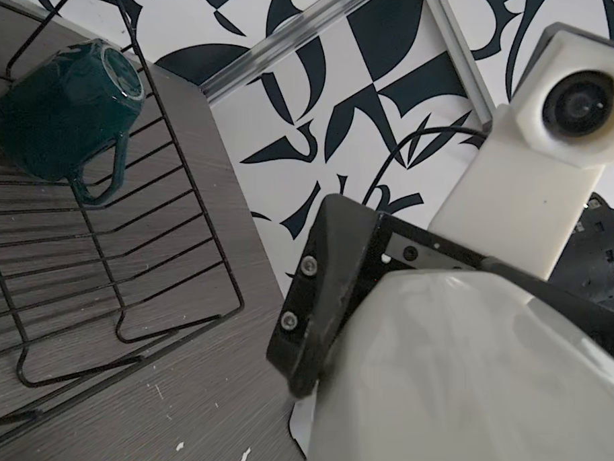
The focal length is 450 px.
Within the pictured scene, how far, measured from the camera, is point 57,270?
16.39 inches

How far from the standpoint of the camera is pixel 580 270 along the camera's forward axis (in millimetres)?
224

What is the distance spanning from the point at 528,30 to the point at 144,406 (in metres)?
0.778

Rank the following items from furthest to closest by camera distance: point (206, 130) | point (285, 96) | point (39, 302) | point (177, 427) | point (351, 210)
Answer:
1. point (285, 96)
2. point (206, 130)
3. point (177, 427)
4. point (39, 302)
5. point (351, 210)

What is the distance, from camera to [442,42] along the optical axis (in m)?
0.809

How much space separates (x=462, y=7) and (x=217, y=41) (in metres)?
0.434

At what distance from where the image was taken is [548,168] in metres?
0.158

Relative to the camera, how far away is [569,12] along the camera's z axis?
741 mm

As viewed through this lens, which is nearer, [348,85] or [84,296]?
[84,296]

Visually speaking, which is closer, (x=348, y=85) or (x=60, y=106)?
(x=60, y=106)

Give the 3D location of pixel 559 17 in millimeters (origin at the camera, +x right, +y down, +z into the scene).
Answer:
(411, -321, 747)

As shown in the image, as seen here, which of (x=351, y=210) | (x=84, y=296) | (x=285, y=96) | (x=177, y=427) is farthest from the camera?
(x=285, y=96)

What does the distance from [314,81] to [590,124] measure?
2.580 ft

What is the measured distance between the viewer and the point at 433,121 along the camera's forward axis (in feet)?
2.667

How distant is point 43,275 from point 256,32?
612 millimetres

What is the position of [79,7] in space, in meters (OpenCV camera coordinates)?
(-0.306, -0.279, 0.629)

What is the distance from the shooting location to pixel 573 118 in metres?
0.145

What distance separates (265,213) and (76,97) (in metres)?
0.564

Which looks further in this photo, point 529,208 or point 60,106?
point 60,106

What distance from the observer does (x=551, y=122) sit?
148 millimetres

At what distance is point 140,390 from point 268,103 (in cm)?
61.9

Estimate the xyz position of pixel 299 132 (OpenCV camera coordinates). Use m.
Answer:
(-0.012, -0.178, 0.902)

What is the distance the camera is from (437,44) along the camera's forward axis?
0.812 meters
